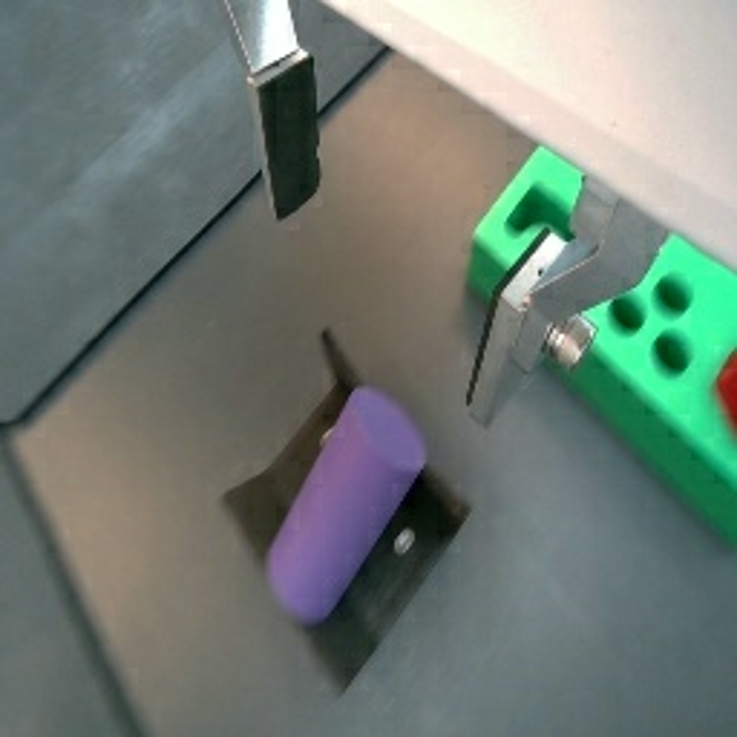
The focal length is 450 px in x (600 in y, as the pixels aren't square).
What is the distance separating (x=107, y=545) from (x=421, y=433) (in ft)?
0.794

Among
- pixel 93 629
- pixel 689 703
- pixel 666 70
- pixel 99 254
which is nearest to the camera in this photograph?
pixel 666 70

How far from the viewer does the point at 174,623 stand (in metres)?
0.312

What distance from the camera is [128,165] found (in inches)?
14.44

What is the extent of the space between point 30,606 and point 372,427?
0.261 m

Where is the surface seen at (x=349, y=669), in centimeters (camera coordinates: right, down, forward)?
(-0.6, 13.5, 26.7)

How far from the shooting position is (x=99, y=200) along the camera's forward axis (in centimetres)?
36.2

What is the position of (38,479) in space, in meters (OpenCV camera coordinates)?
(-0.254, 0.066, 0.352)

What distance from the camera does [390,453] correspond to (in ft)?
0.759

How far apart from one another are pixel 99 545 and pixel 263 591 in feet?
0.427

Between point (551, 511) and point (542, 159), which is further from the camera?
point (542, 159)

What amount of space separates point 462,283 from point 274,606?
0.232 m

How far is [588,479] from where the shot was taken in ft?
1.025

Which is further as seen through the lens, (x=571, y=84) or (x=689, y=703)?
(x=689, y=703)

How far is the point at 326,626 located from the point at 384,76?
14.63 inches

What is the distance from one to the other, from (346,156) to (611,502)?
11.92 inches

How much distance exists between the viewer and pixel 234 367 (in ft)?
1.190

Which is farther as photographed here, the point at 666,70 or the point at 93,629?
the point at 93,629

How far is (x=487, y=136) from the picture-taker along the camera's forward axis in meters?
0.403

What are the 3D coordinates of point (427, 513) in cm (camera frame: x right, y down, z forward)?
(4.6, 7.4, 30.6)

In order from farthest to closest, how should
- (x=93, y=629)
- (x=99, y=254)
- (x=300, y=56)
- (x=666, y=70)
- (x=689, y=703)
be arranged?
(x=99, y=254) → (x=93, y=629) → (x=689, y=703) → (x=300, y=56) → (x=666, y=70)

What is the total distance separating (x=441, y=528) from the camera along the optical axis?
0.977 ft

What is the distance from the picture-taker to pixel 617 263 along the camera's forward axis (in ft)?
0.304
